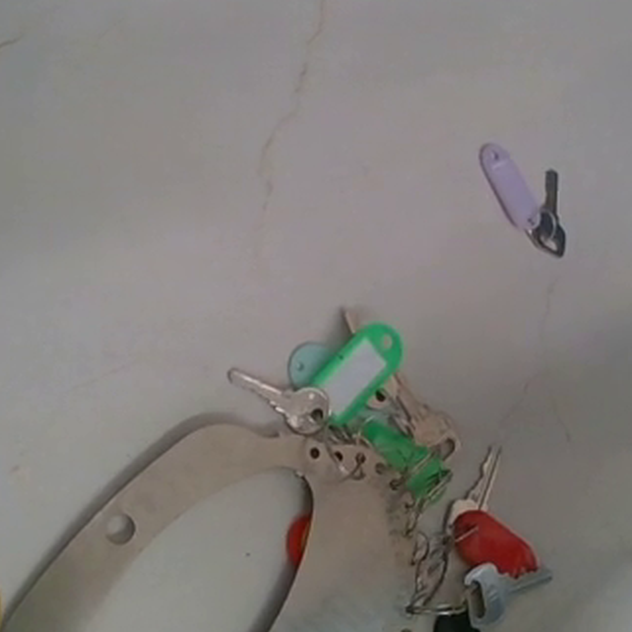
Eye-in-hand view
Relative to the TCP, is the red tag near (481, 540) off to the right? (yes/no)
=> yes
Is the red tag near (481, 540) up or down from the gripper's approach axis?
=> down
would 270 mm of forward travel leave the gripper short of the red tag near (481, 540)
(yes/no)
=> no
